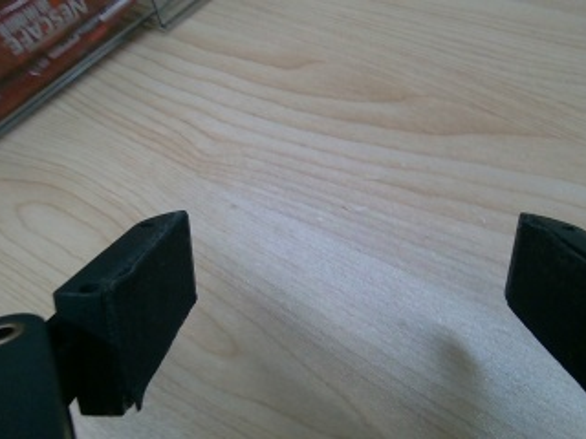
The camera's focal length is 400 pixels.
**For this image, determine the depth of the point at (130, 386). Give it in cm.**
6.9

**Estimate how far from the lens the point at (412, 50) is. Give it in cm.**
19.2

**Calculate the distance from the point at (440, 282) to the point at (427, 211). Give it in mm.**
28

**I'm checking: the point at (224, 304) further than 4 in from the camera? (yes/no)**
yes

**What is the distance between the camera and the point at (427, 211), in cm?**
14.0

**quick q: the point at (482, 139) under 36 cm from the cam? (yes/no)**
yes

